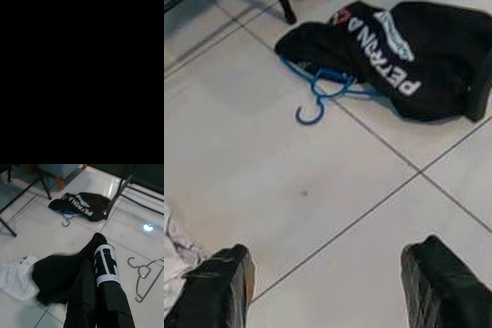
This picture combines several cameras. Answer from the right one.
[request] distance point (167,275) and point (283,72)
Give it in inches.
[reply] approx 18.8 in
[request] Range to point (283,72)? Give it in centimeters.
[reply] I'd estimate 108.9 cm.
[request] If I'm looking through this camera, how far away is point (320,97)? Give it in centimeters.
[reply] The depth is 102.7 cm.
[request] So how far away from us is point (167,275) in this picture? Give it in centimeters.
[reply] Approximately 83.5 cm.
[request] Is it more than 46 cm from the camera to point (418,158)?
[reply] yes
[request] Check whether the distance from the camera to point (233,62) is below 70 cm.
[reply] no
